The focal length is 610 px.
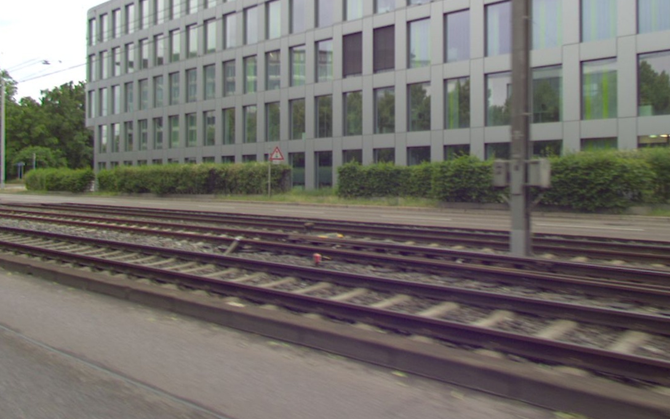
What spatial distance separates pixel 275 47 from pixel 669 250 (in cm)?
3424

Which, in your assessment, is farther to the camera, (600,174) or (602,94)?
(602,94)

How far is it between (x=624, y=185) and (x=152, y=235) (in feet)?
51.0

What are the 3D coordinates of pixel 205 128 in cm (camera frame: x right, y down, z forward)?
(-1019, -620, 4841)

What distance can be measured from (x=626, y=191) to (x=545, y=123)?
1082 centimetres

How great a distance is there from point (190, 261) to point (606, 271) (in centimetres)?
667

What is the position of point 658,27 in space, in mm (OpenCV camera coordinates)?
(13966, -7599, 25550)

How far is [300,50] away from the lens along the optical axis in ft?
134

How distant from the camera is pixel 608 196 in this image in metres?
19.7

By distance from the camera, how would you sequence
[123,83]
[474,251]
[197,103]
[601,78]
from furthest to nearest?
[123,83] → [197,103] → [601,78] → [474,251]

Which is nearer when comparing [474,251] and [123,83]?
[474,251]

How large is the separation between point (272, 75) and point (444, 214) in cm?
2393

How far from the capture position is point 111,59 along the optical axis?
58.4 meters

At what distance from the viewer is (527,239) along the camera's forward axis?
13.5 m

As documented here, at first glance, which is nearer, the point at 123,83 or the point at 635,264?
the point at 635,264

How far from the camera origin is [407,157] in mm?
34567

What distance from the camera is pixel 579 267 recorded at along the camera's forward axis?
29.6 feet

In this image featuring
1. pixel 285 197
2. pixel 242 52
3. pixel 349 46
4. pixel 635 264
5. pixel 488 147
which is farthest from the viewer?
pixel 242 52

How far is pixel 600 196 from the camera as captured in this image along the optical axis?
19.8 meters

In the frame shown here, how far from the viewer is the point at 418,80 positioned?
33822 millimetres

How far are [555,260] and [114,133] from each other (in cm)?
5527

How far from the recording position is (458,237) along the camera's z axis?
48.4ft

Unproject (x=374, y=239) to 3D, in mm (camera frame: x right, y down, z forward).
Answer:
(952, 665, 14564)
